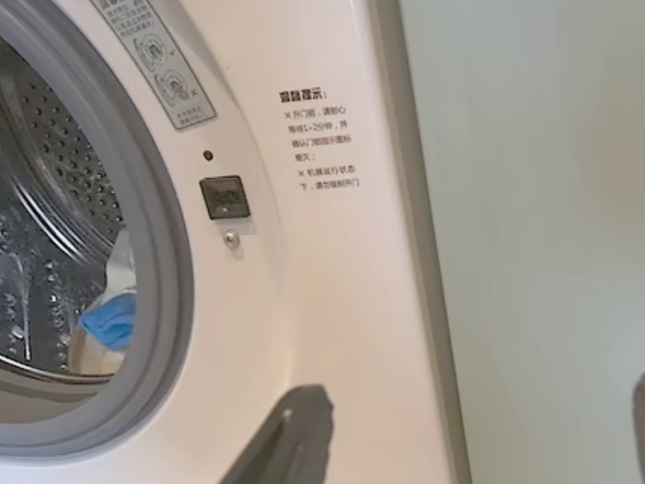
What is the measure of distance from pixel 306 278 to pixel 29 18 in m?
0.171

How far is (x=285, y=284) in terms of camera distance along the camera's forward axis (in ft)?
1.288

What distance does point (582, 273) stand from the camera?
324 millimetres

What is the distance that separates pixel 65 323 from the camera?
0.748 m

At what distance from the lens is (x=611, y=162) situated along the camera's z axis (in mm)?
301

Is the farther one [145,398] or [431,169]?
[145,398]

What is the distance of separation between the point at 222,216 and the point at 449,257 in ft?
0.394

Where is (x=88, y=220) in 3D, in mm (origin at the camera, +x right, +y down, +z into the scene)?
(-227, -18, 792)

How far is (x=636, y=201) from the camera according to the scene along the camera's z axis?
0.303 meters

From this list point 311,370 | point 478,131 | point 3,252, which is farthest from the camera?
point 3,252

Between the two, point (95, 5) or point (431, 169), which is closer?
point (431, 169)

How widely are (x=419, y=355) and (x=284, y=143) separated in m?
0.122

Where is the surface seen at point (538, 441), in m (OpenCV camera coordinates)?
(0.111, 0.105, 0.368)

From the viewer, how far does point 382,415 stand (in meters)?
0.392

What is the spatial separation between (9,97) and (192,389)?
17.79 inches

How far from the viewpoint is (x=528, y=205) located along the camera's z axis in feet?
1.052

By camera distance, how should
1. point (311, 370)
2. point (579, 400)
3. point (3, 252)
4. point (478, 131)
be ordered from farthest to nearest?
1. point (3, 252)
2. point (311, 370)
3. point (579, 400)
4. point (478, 131)

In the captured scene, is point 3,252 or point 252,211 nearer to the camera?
point 252,211

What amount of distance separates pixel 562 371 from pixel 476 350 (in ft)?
0.146

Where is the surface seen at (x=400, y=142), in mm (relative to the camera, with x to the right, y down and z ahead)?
(34, -44, 330)

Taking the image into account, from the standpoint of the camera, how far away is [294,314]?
384 millimetres

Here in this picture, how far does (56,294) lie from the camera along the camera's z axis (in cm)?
77.0

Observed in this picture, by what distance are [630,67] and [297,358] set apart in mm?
219
